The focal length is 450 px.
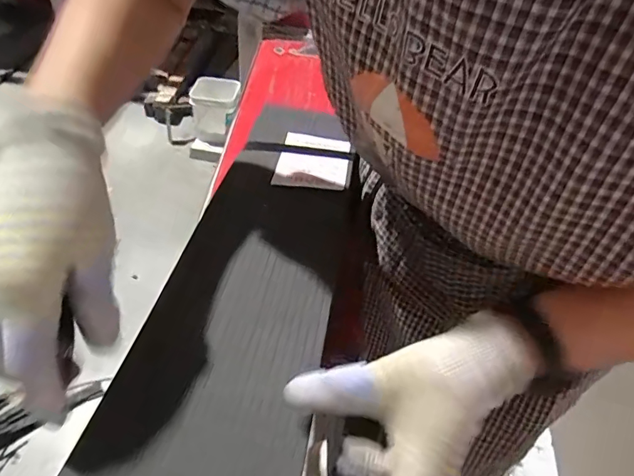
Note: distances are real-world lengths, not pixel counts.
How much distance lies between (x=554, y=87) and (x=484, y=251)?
127 millimetres

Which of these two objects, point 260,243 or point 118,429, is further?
point 260,243

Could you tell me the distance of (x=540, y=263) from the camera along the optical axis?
275 millimetres

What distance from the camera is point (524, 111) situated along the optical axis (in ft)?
0.721

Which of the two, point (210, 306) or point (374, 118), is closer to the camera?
point (374, 118)

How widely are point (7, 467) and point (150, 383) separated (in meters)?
1.164

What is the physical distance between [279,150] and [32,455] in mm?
1153

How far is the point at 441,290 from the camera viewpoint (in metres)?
0.453

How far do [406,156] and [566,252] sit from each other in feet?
0.345

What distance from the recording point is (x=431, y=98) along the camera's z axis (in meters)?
0.232

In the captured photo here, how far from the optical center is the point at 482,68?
20.0 centimetres

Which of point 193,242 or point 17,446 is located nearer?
point 193,242

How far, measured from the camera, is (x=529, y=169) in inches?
9.30

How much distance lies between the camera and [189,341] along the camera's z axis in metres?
0.321

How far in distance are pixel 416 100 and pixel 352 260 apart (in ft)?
1.132

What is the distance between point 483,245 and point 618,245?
0.272 ft

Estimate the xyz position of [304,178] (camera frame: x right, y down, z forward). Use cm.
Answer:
(-1.4, -6.4, 48.4)

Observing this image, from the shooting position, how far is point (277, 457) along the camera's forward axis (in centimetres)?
26.2

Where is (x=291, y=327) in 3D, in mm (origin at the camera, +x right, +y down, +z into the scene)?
(-19, 66, 335)

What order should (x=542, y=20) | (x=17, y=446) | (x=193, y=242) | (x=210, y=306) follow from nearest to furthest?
(x=542, y=20), (x=210, y=306), (x=193, y=242), (x=17, y=446)

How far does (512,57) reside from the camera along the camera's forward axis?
0.191 metres

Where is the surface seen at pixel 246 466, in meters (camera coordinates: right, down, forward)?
(-0.040, 0.131, 0.259)

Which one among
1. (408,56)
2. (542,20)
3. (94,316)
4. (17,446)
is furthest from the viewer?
(17,446)
